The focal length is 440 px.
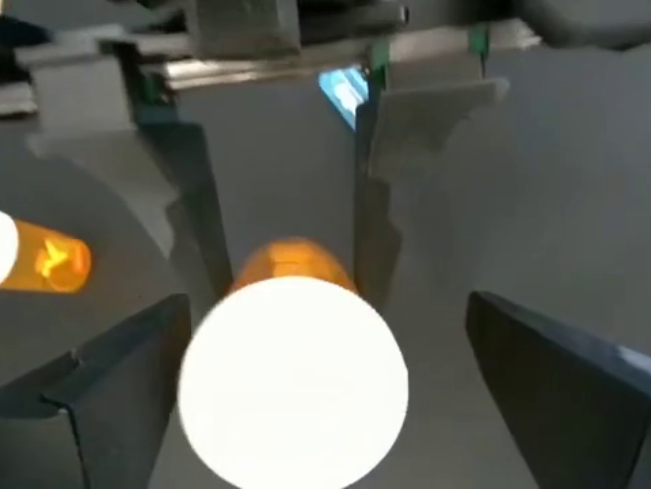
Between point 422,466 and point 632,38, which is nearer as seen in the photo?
point 632,38

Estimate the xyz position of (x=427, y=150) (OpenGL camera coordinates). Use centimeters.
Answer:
(2.3, 2.2, -10.3)

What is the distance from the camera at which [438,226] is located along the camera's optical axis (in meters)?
0.234

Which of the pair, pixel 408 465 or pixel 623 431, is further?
pixel 408 465

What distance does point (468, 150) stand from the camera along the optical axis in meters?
0.238

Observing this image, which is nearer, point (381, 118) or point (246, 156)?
point (381, 118)

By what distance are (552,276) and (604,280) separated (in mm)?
21

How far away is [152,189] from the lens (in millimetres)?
107

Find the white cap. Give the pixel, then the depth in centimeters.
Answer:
(293, 381), 8.2 centimeters

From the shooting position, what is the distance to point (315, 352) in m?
0.083

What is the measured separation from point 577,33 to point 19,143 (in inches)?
14.99

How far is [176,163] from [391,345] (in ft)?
0.227

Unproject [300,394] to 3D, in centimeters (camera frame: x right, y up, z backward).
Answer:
(-0.5, -2.8, -8.2)

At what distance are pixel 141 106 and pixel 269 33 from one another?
3.6cm

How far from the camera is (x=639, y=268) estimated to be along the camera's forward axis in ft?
0.681

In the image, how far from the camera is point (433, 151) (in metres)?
0.103

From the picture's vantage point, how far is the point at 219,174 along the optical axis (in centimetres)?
27.6

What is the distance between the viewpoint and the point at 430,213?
23.7 centimetres
